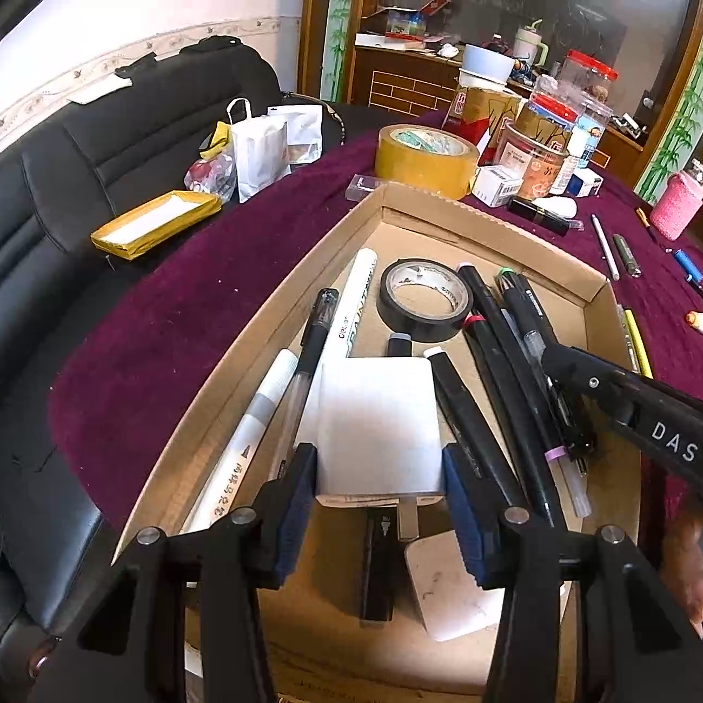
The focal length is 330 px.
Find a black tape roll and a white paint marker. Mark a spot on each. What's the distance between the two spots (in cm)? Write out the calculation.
Black tape roll: at (428, 328), depth ≈ 18.9 cm
White paint marker: at (214, 499), depth ≈ 12.4 cm
Gap across the image ≈ 12.8 cm
Depth gap = 18.9 - 12.4 = 6.5 cm
Total distance = √(gap across the image² + depth gap²) = √(12.8² + 6.5²) = 14.4 cm
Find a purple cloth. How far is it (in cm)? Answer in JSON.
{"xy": [121, 393], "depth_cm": 15.4}
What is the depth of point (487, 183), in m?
0.306
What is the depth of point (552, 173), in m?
0.302
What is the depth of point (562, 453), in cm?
15.7
